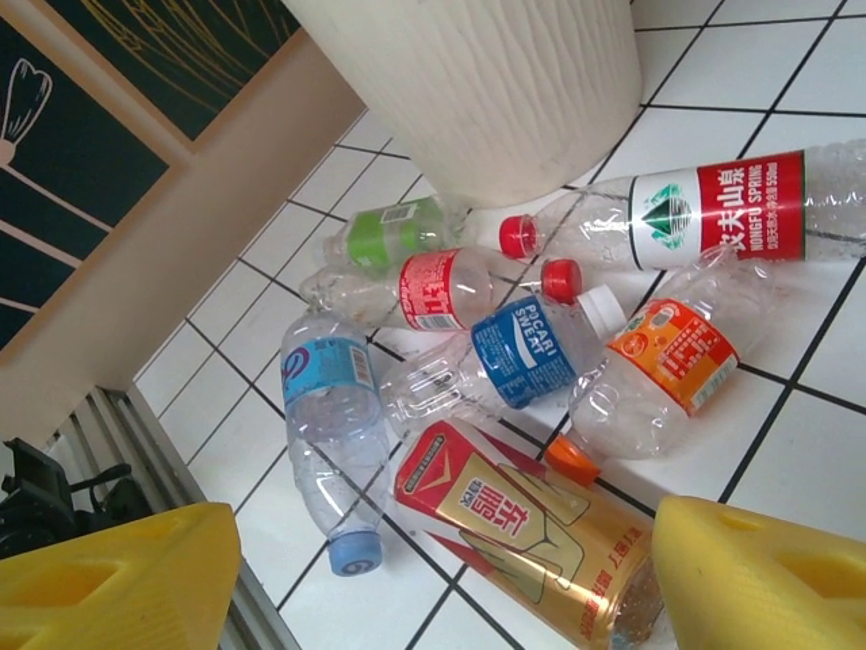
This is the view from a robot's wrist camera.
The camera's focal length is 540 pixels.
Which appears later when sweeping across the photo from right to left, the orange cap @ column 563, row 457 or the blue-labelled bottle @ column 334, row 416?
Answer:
the blue-labelled bottle
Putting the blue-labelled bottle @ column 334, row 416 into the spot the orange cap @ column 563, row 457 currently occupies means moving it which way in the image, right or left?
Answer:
right
